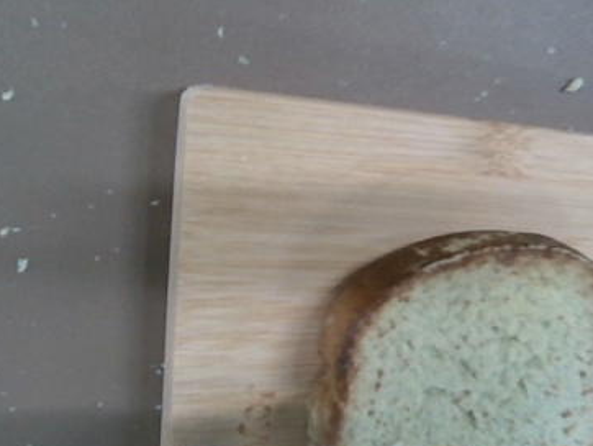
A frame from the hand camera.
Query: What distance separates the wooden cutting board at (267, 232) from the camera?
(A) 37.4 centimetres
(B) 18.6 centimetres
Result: (B)
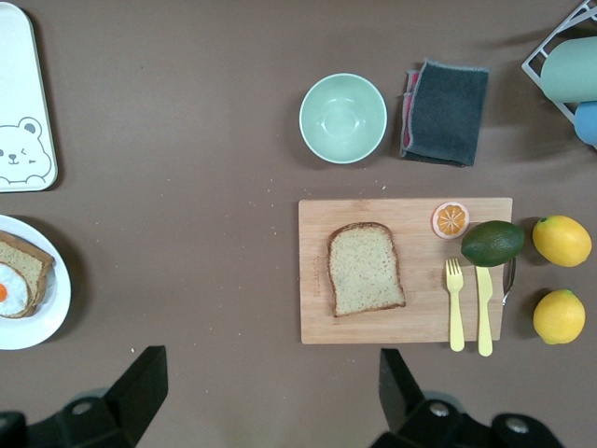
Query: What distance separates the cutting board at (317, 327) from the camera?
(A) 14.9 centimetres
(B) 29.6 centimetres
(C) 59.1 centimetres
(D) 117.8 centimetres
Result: (C)
